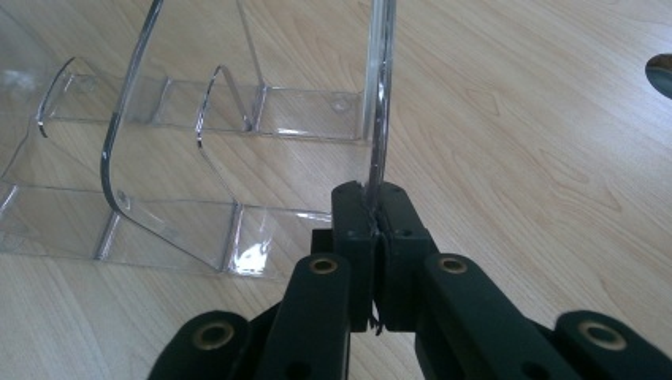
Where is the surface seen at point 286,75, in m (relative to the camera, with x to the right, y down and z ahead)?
(-0.039, -0.090, 0.270)

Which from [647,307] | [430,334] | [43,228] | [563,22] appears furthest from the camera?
[563,22]

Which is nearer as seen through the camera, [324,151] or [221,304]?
[221,304]

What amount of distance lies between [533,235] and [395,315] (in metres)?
0.178

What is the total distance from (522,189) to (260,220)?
17.5 cm

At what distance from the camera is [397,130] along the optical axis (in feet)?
0.817

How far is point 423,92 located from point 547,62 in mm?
107

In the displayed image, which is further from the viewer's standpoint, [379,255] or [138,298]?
[138,298]

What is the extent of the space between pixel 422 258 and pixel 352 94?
20.5 cm

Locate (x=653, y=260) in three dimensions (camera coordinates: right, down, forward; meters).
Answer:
(0.196, 0.044, 0.211)

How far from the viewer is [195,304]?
0.665ft

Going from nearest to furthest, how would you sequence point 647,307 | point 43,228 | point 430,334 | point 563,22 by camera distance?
point 430,334 → point 647,307 → point 43,228 → point 563,22

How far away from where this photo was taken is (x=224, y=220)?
223mm

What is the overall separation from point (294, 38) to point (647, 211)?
0.927 feet

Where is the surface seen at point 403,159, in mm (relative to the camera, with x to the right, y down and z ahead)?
(47, -21, 240)

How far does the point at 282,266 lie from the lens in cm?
21.1

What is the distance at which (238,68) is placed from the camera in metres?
0.273

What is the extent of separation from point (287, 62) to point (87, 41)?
171mm

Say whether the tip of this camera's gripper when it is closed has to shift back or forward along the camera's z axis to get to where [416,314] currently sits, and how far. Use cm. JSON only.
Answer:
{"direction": "back", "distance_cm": 3.4}

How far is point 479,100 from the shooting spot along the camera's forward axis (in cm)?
25.9

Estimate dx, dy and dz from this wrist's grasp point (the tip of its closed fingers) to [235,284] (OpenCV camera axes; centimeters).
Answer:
(-6.9, 5.1, 9.5)

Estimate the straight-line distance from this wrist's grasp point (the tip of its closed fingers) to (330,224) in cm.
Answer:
11.1

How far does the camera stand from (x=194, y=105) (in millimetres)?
260

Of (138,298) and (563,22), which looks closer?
(138,298)

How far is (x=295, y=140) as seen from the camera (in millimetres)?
246

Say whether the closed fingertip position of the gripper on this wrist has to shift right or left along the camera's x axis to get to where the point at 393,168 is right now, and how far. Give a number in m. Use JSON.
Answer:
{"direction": "right", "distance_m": 0.031}

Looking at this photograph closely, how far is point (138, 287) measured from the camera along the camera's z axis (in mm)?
207
